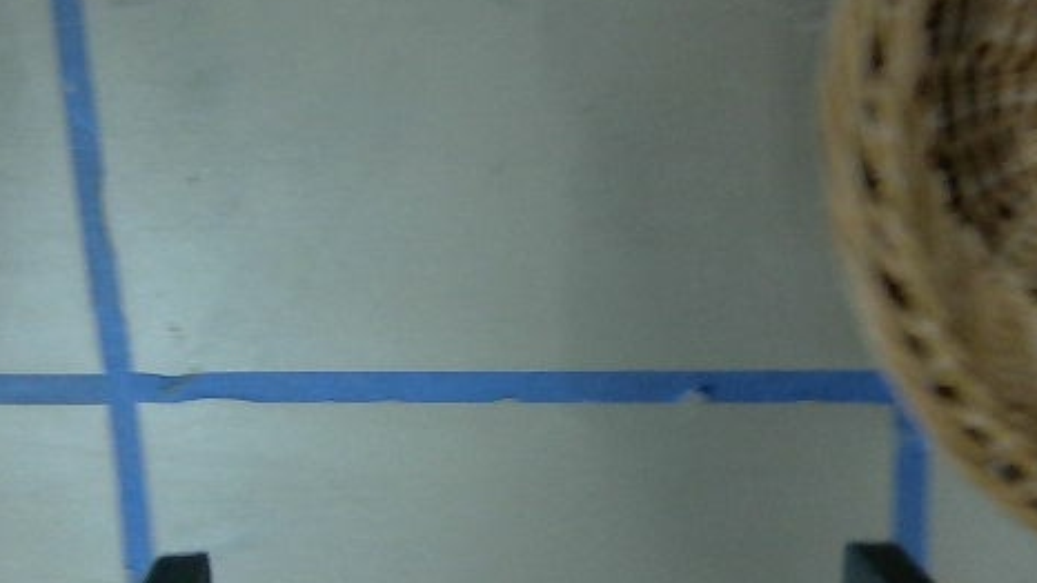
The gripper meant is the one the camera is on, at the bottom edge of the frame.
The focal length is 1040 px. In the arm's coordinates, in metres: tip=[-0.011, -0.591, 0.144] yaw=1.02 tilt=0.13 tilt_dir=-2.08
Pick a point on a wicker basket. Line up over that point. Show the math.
Wicker basket: pixel (991, 36)
Where the gripper would land: (552, 334)
Offset right in the picture ≈ 0.113 m
Offset up in the picture ≈ 0.083 m
Picture right, in the arm's axes = (cos(yaw), sin(yaw)) = (cos(1.02), sin(1.02)) = (0.523, 0.852)
Picture up, in the arm's axes = (-sin(yaw), cos(yaw)) = (-0.852, 0.523)
Move = offset right × picture right + offset up × picture up = 0.113 × (0.523, 0.852) + 0.083 × (-0.852, 0.523) = (-0.012, 0.140) m
New position = tip + move = (-0.011, -0.591) + (-0.012, 0.140) = (-0.023, -0.451) m
Length of the move = √((-0.012)² + 0.140²) = 0.141 m
Lined up already (within 0.02 m)? 0.141 ≥ 0.02, so no
